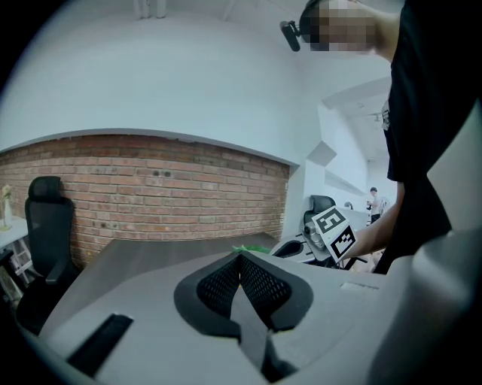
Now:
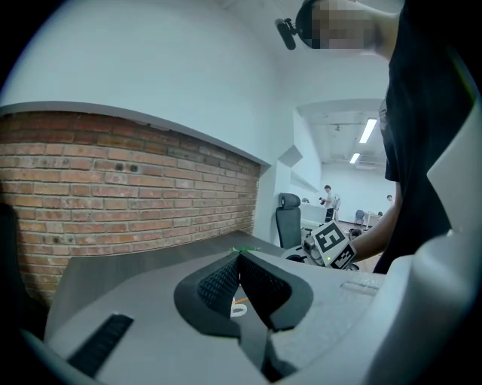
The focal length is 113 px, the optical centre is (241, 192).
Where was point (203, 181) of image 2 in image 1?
[227, 184]
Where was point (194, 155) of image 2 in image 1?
[218, 161]
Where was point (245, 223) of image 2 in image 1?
[272, 226]
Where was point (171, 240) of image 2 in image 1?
[196, 234]
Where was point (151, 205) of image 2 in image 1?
[181, 203]
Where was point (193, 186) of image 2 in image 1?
[218, 188]
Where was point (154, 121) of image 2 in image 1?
[180, 136]
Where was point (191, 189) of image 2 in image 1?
[216, 190]
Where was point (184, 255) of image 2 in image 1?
[205, 247]
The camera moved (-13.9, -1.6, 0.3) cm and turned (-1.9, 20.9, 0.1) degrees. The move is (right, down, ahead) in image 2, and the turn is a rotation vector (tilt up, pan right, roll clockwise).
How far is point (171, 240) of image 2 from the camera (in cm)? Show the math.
Same point in image 1: (196, 234)
Lens distortion: too large to triangulate
Depth by eye ≈ 59.6 cm
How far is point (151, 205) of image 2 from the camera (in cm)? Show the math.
Same point in image 1: (181, 203)
Lens distortion: too large to triangulate
Depth by eye ≈ 50.3 cm
